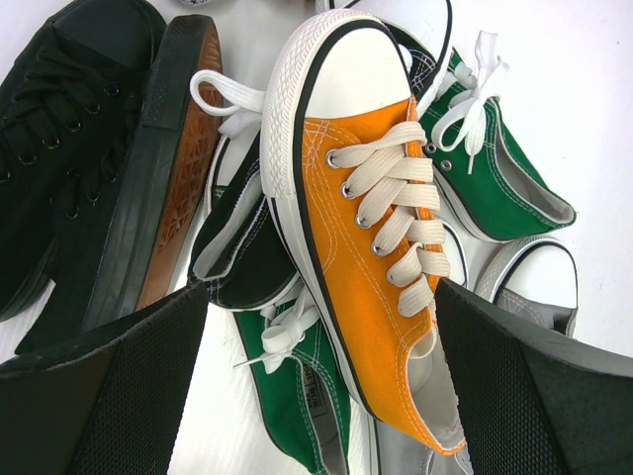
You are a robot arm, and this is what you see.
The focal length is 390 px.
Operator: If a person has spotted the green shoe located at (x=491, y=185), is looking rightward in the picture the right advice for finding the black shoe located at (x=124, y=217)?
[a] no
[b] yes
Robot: a
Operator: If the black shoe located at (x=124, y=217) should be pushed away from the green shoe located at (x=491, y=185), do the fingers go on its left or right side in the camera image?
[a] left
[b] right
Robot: b
